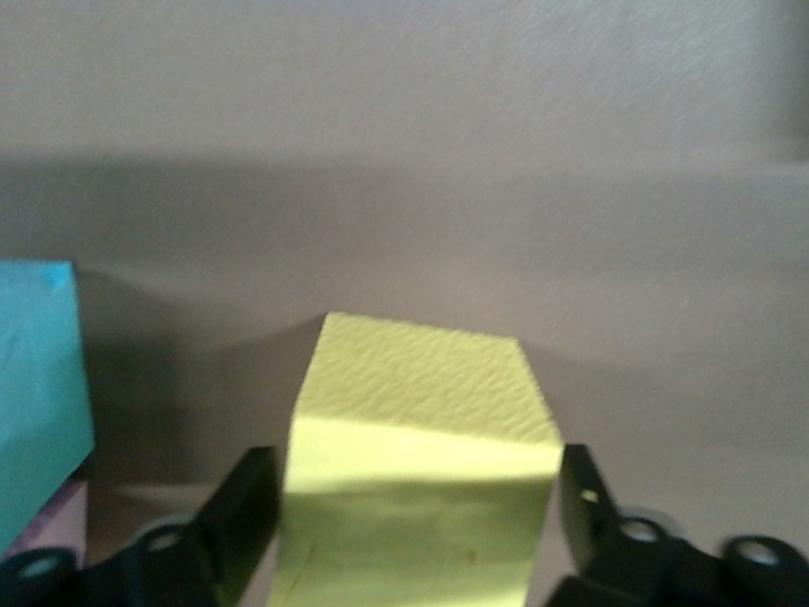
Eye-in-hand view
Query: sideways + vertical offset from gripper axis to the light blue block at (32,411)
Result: Move the gripper 9.8 centimeters to the left and 2.0 centimeters up.
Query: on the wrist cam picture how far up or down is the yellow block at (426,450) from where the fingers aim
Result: Nudge it 2.2 centimeters up.
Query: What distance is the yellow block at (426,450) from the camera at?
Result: I'd estimate 12.3 centimeters.
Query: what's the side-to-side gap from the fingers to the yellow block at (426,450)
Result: About 0.4 centimeters to the right, I think.
